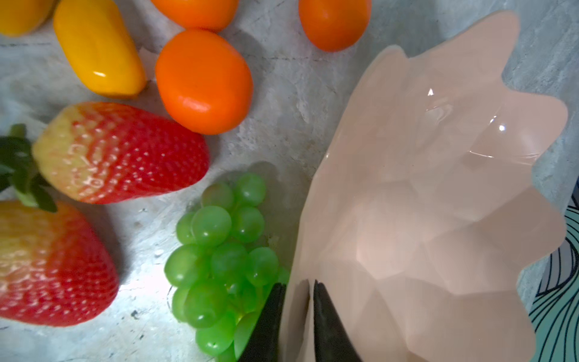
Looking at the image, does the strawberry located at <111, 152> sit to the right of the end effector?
No.

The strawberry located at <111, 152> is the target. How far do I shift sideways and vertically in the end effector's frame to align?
2.8 in left, 2.4 in up.

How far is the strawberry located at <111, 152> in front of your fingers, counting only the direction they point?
About 0.5 in.

